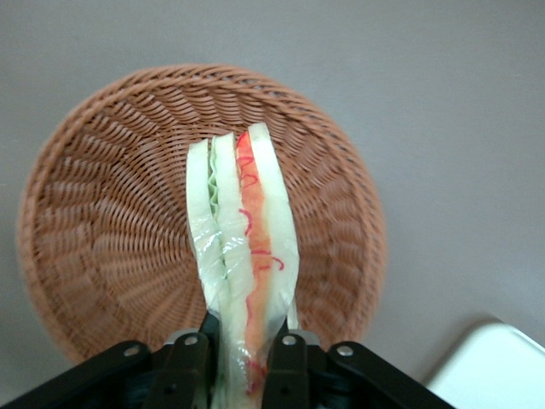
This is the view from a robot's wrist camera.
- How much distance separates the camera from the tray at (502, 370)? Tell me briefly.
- Approximately 335mm.
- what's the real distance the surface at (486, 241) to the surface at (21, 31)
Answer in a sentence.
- That's roughly 470mm.
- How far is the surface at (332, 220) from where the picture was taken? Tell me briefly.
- About 294mm from the camera.
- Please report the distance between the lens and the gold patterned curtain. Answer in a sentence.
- The camera can't see the gold patterned curtain from here.
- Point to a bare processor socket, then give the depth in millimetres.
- The camera can't see the bare processor socket from here.
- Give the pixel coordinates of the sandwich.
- (243, 247)
